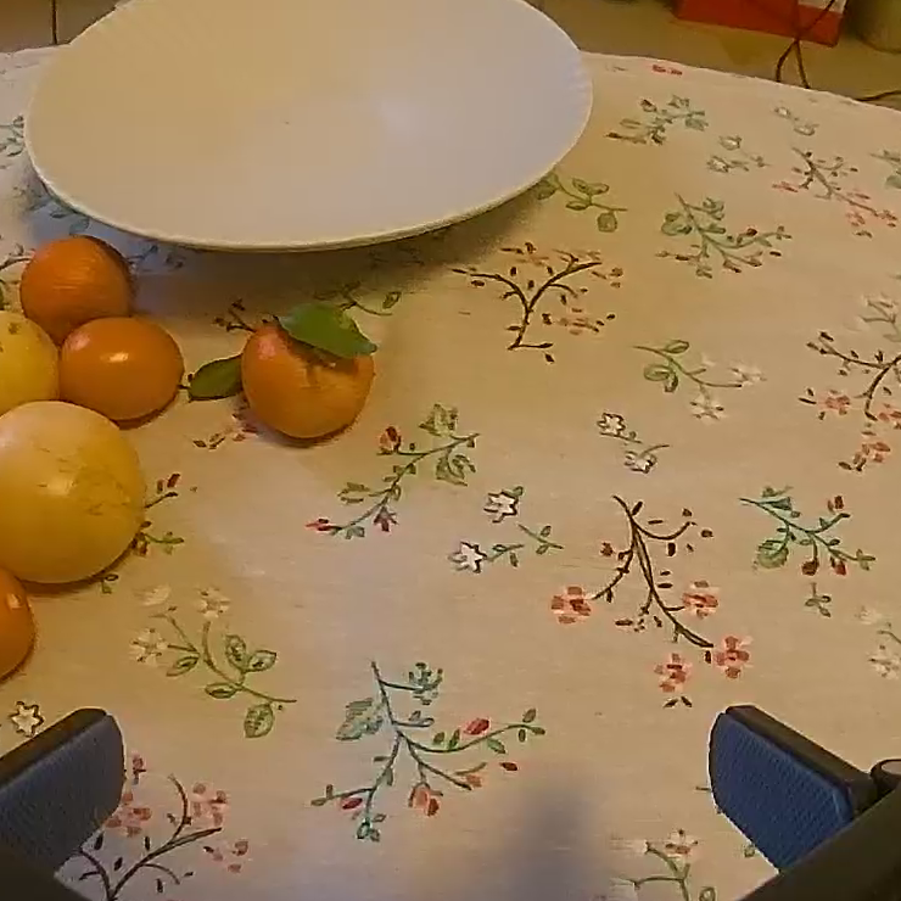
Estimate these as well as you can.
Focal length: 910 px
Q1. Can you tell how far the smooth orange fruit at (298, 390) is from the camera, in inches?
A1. 9.9

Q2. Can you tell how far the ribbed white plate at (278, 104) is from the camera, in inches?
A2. 13.9

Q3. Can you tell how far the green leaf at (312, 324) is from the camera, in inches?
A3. 9.7

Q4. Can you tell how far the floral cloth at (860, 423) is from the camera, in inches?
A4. 10.6

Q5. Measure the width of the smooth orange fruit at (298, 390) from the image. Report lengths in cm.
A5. 3.7

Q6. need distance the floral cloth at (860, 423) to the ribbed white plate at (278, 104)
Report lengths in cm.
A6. 26.1

